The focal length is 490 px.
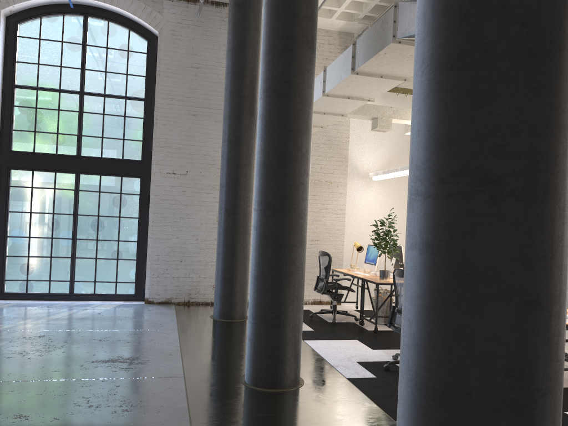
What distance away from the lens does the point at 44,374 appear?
4582 millimetres

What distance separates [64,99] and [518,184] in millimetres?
8587

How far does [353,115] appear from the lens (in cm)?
700

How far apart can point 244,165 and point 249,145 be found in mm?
320

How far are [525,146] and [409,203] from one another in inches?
16.3

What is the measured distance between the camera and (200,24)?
8.73m

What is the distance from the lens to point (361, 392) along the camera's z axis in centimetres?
450

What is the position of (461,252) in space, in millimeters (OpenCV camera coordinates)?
(547, 99, 1512)

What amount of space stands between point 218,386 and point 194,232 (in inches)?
179

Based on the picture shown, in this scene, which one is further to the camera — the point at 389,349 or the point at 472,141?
the point at 389,349

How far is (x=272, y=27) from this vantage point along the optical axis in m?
4.53

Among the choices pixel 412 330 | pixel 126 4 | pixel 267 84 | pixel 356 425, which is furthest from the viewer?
pixel 126 4

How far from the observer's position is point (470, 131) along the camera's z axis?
1.51 metres

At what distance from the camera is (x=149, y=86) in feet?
28.8

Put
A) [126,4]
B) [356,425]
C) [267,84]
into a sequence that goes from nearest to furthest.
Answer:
[356,425] < [267,84] < [126,4]

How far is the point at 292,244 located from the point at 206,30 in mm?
5770

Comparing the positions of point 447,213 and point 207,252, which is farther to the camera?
point 207,252

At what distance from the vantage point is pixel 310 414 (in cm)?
392

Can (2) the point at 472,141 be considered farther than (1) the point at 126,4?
No

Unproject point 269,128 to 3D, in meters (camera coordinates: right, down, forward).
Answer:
(-0.13, -0.84, 4.51)

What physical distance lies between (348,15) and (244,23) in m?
2.36

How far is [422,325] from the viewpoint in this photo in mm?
1605

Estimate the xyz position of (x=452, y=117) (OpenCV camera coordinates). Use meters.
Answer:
(0.53, -0.32, 1.55)
